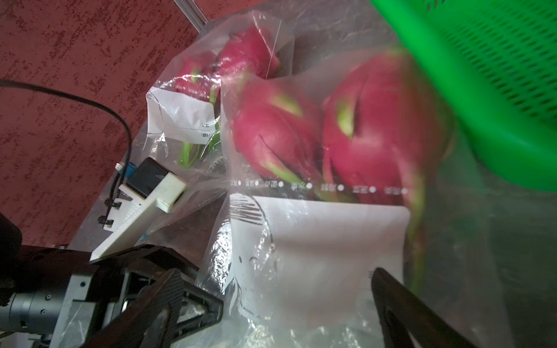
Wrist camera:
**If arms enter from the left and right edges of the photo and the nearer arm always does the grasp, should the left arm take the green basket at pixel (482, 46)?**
no

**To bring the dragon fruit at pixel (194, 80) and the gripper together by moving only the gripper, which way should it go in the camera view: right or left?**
left

